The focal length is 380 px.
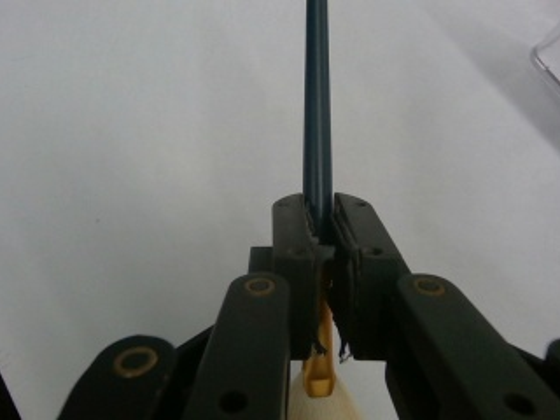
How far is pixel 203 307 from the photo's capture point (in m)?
0.17

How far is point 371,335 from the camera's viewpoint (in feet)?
0.25

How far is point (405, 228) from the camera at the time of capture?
0.18m

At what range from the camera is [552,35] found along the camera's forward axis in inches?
7.70

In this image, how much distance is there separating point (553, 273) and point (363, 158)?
0.333ft

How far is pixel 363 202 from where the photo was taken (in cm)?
10.6

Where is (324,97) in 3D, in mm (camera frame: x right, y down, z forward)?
(12, -31, 106)

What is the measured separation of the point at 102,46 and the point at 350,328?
20.5cm

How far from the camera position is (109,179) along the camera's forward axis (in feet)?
0.62

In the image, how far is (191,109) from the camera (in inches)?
7.74

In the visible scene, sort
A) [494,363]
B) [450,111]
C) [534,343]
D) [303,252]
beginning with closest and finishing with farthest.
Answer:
[494,363], [303,252], [534,343], [450,111]

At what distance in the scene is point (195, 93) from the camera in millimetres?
199

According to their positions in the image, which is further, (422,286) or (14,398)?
(14,398)

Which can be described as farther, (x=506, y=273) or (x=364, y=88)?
(x=364, y=88)

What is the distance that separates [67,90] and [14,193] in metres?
0.06

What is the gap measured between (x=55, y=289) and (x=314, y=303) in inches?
5.97

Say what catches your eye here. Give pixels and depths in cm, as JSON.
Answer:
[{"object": "thin dark rod", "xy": [315, 105], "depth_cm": 10.5}]

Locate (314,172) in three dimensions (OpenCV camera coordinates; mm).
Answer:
(9, -10, 105)
